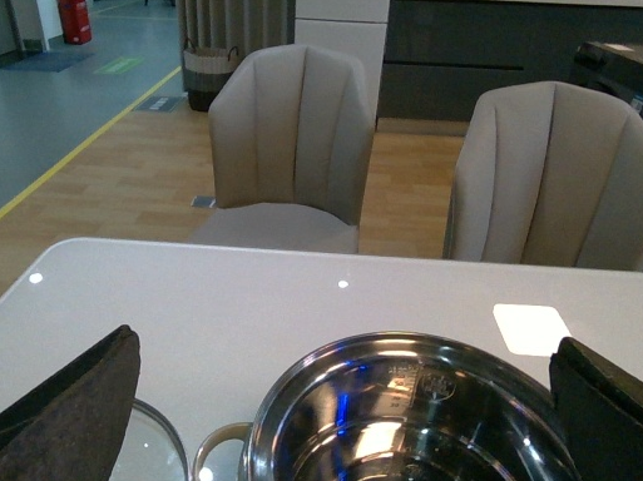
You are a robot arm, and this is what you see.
Give me the range from the camera to the pot located at (x=424, y=436). Give it in mm. Reply in plain English. If something is missing from the image, reply none. -> 426 mm from the camera.
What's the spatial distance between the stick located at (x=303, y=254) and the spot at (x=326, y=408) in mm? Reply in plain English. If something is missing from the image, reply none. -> none
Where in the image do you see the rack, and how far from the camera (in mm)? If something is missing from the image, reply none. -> none
distance camera the spot at (x=327, y=226)
Give it in mm. Reply in plain English. -> The camera is 1466 mm from the spot at (x=327, y=226).
